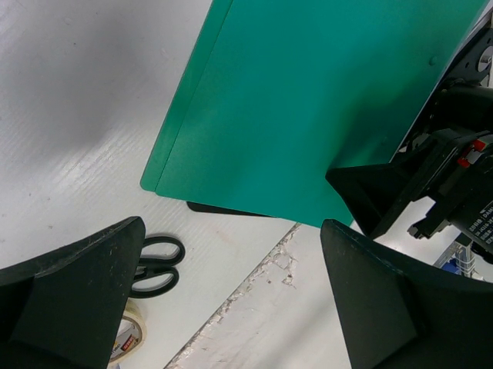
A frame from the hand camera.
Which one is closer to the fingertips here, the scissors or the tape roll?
The scissors
